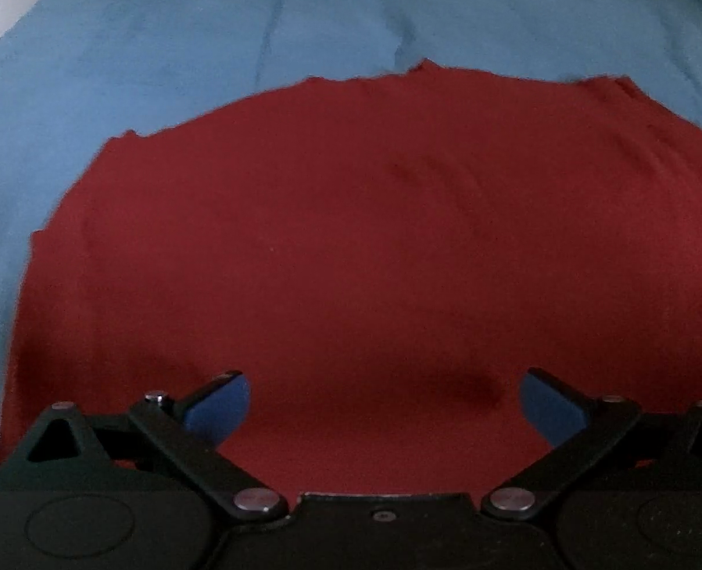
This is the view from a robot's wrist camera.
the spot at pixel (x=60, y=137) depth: 28.5 cm
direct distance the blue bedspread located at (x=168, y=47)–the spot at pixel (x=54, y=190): 17.6 cm
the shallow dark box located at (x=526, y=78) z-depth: No shallow dark box in view
